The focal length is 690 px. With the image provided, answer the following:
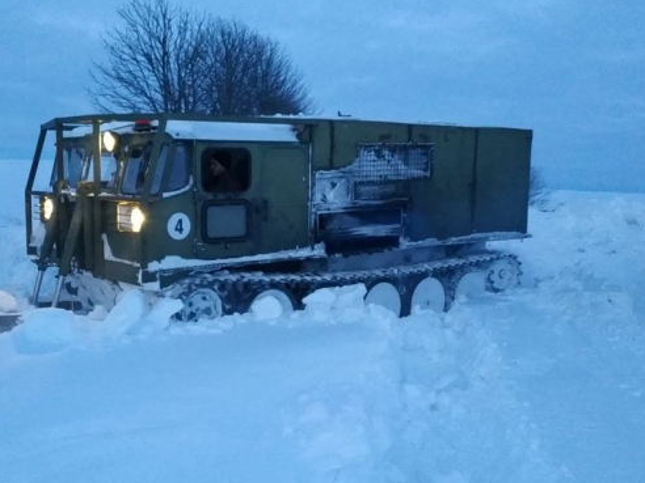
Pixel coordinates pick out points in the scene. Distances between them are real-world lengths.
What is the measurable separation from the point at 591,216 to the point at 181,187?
57.7ft

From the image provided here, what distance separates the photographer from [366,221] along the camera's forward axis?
10057 millimetres

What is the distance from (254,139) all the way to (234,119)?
14.2 inches

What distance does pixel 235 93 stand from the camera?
20.8m

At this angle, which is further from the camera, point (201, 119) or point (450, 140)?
point (450, 140)

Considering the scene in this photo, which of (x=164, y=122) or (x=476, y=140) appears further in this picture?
(x=476, y=140)

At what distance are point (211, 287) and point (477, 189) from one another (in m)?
5.33

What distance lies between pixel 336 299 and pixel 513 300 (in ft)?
12.4

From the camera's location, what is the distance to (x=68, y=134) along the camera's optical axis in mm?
9793

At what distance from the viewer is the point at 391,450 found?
4708 mm

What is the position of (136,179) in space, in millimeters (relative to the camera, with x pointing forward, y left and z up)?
(8420, 2307, 770)

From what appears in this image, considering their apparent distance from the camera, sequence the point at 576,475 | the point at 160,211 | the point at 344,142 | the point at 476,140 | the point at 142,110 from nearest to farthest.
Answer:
1. the point at 576,475
2. the point at 160,211
3. the point at 344,142
4. the point at 476,140
5. the point at 142,110

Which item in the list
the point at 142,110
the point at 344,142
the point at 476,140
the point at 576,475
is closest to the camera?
the point at 576,475

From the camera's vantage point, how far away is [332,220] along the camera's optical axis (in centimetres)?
967

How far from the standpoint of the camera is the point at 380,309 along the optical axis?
8.34m

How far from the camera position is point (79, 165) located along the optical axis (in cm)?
953

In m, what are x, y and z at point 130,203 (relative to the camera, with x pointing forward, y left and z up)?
(8.18, 2.32, 0.46)

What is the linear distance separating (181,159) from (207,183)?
0.46 meters

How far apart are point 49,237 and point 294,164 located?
3.45 m

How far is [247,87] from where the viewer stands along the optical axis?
21200 mm

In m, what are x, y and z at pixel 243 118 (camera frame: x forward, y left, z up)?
(8.67, 1.00, 1.56)

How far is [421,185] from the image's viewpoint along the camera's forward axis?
10.7 m

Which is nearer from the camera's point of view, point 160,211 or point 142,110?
point 160,211
